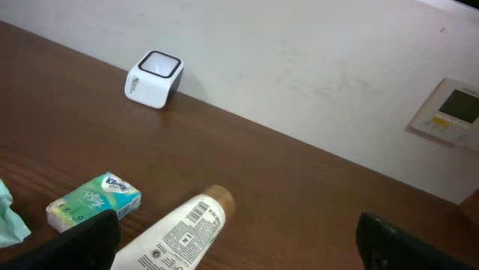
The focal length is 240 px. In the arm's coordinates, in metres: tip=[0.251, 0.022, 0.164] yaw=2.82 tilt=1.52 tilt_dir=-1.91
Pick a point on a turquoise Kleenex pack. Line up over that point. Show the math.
Turquoise Kleenex pack: pixel (107, 193)
Spot straight below the gripper: below the picture
Gap right in the picture ~ -0.100 m
Gap up in the picture ~ 0.131 m
Picture right, in the arm's axes = (cos(yaw), sin(yaw)) = (cos(2.82), sin(2.82)) = (-0.949, 0.316)
Picture up, in the arm's axes = (-sin(yaw), cos(yaw)) = (-0.316, -0.949)
Move = gap right * picture right + gap up * picture up = -0.100 * (-0.949, 0.316) + 0.131 * (-0.316, -0.949) = (0.054, -0.156) m
Target = tip + move = (0.251, 0.022) + (0.054, -0.156) = (0.305, -0.134) m
Distance to move = sqrt(0.054**2 + (-0.156)**2) = 0.165 m
Lined up to begin with (within 0.02 m)? 0.165 >= 0.02, so no
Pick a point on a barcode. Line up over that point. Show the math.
Barcode: pixel (202, 206)
Spot straight below the gripper: below the picture
Gap right in the picture ~ 0.002 m
Gap up in the picture ~ 0.131 m
Picture right, in the arm's axes = (cos(yaw), sin(yaw)) = (cos(2.82), sin(2.82)) = (-0.949, 0.316)
Picture up, in the arm's axes = (-sin(yaw), cos(yaw)) = (-0.316, -0.949)
Move = gap right * picture right + gap up * picture up = 0.002 * (-0.949, 0.316) + 0.131 * (-0.316, -0.949) = (-0.043, -0.124) m
Target = tip + move = (0.251, 0.022) + (-0.043, -0.124) = (0.208, -0.102) m
Distance to move = sqrt((-0.043)**2 + (-0.124)**2) = 0.131 m
Lined up to begin with (within 0.02 m)? 0.131 >= 0.02, so no
